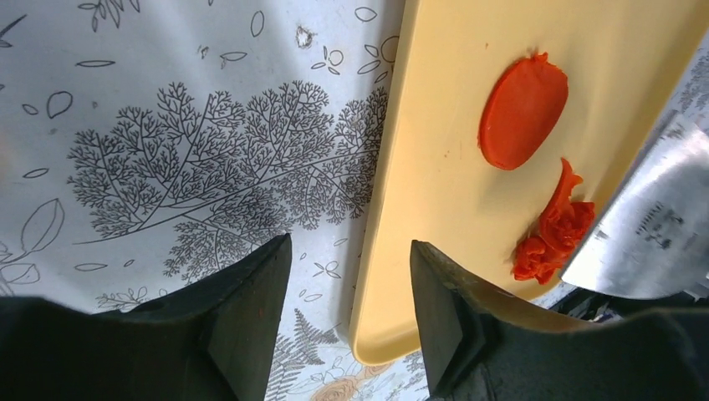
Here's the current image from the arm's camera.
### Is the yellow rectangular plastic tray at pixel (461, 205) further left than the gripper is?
No.

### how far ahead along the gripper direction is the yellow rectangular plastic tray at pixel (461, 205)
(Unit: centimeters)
5.0 centimeters more.

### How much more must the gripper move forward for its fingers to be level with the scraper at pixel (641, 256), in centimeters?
It's 1.2 centimeters.

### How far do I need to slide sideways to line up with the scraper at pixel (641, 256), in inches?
Best guess: 5.6 inches to the right.

